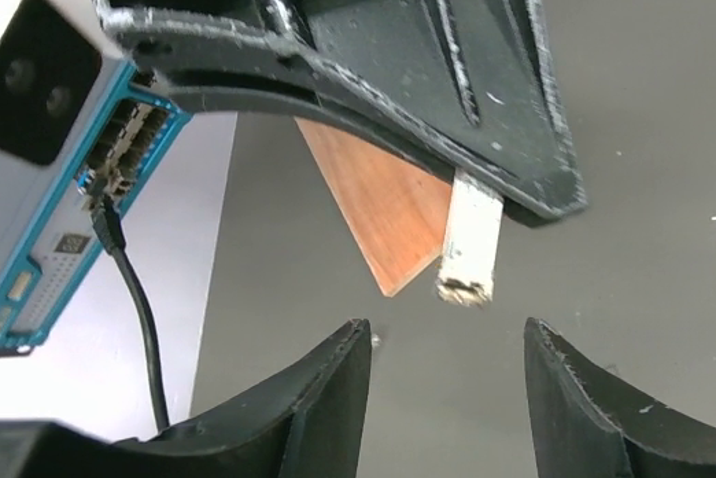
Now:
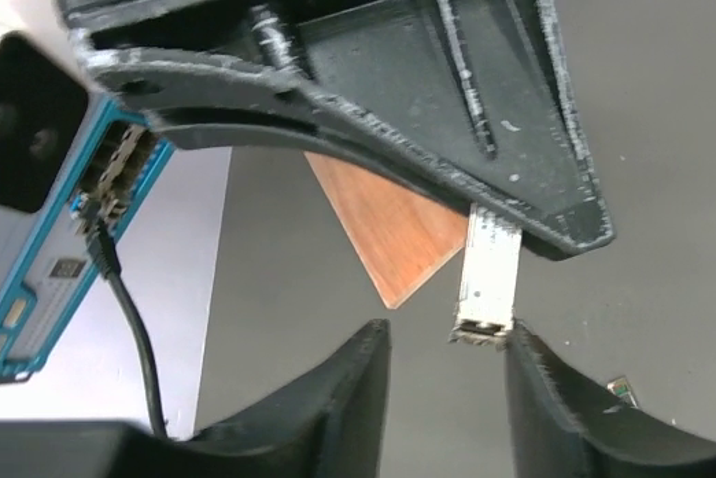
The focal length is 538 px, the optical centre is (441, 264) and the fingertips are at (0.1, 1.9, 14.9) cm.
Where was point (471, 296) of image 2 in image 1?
[454, 254]
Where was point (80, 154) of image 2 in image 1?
[88, 131]
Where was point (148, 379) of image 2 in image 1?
[150, 352]
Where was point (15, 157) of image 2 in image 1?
[31, 110]
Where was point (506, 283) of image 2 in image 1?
[487, 246]
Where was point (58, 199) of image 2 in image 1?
[65, 175]
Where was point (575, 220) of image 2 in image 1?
[551, 187]
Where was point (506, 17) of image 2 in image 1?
out of view
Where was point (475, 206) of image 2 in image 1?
[459, 172]
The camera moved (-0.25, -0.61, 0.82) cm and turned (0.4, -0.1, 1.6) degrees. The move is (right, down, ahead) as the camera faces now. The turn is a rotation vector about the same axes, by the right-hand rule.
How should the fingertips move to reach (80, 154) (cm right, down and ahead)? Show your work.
Same point in image 1: (88, 131)
Lens distortion: small
With the camera's turn undone = (88, 131) rotated by (-0.4, 0.1, -1.6) degrees = (86, 145)
Parallax in y = 145 − 154 = -9 px, too small to triangulate
Depth ≈ 25.3 cm
Right of the camera ≈ -17.3 cm
Down from the camera ≈ -5.2 cm
From the fingertips = (right, down, depth) − fingertips = (-17.3, -5.2, 25.3) − (0.1, 1.9, 14.9) = (-17.4, -7.1, 10.4) cm
Between the fingers? no
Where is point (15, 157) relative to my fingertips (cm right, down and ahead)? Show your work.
Same point in image 1: (31, 110)
Lens distortion: too large to triangulate
Depth ≈ 14.1 cm
Right of the camera ≈ -11.3 cm
Down from the camera ≈ -2.9 cm
From the fingertips = (right, down, depth) − fingertips = (-11.3, -2.9, 14.1) − (0.1, 1.9, 14.9) = (-11.4, -4.8, -0.8) cm
Between the fingers? no
